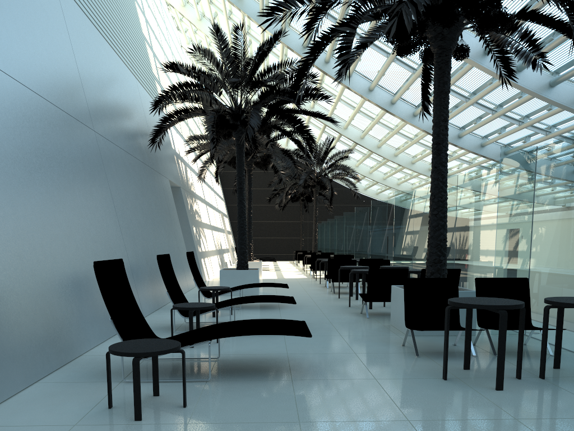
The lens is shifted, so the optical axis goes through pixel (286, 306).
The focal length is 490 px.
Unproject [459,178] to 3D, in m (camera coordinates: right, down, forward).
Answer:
(3.35, -2.47, 9.46)

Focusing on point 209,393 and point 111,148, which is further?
point 111,148

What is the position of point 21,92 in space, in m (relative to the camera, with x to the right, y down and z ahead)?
(-3.14, -2.53, 5.77)

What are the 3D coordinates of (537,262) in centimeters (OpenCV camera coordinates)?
(346, -61, 674)

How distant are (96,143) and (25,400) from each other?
18.1 ft

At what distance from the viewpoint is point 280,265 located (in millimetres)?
29457

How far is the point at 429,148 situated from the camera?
2169 cm

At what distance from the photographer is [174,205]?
14.4 m

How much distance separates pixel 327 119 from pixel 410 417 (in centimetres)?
1044

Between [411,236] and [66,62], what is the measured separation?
8475 mm

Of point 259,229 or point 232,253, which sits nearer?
point 232,253

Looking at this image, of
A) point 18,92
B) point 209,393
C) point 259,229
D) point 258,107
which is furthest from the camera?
point 259,229

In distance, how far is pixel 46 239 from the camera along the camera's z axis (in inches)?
219

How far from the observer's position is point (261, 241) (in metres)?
37.4

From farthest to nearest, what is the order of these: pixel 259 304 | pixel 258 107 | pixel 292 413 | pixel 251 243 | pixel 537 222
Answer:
pixel 251 243 → pixel 258 107 → pixel 259 304 → pixel 537 222 → pixel 292 413

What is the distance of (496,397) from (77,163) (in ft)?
20.9

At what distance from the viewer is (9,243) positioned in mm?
4755

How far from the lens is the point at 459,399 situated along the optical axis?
13.6 feet

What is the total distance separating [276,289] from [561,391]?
34.0 ft

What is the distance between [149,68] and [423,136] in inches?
432

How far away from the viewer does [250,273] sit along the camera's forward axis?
12499mm

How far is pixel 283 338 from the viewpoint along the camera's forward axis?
6825mm
